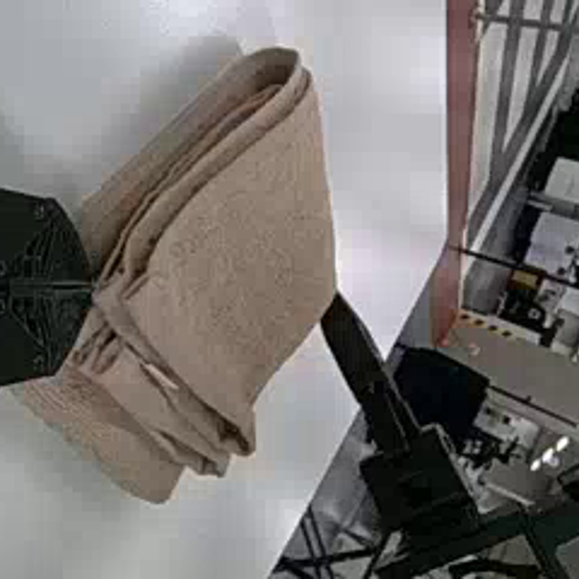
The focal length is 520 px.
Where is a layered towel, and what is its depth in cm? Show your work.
Pixel: (206, 223)
Opposite edges: (99, 462), (303, 67)
Apparent size = √((303 - 99)² + (462 - 67)²) = 445 px
Real size ≈ 21.8 cm
Depth = focal length × real size / apparent size = 520 × 21.8 / 445 = 25.5 cm
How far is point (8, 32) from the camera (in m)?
0.173
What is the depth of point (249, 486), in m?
0.523
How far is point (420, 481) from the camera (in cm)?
33.5
